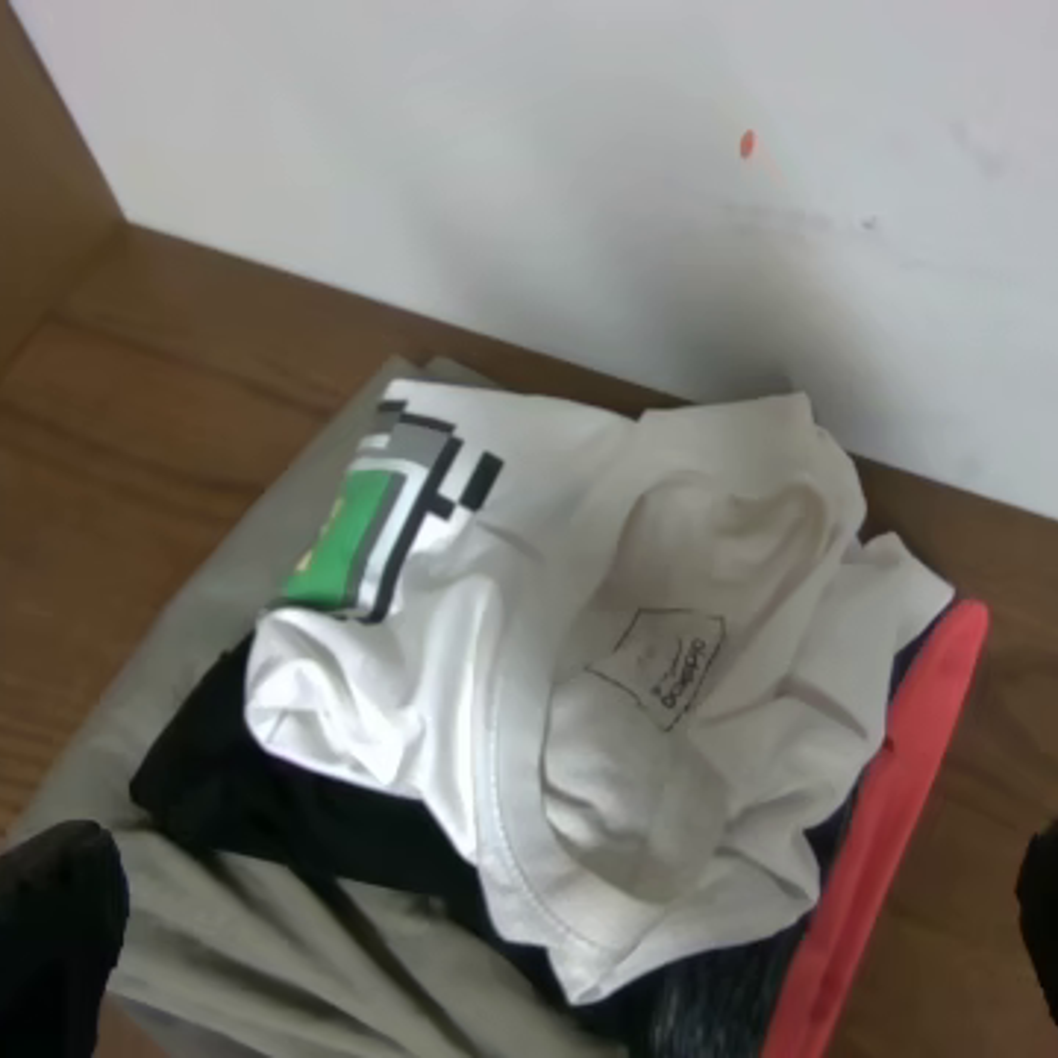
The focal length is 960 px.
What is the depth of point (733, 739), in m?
0.330
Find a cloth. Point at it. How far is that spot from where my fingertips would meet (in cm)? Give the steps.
Where the fingertips would meet: pixel (569, 868), depth ~ 9.5 cm
Cloth: pixel (592, 601), depth ~ 35.2 cm
Forward = object depth - fingertip depth = 35.2 - 9.5 = 25.7 cm
Right of the fingertips ~ 0.6 cm
Down from the fingertips ~ -0.8 cm
Distance = sqrt(forward**2 + right**2 + down**2) = sqrt(25.7**2 + 0.6**2 + (-0.8)**2) = 25.7 cm
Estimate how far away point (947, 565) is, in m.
0.472
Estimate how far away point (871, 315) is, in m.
0.416
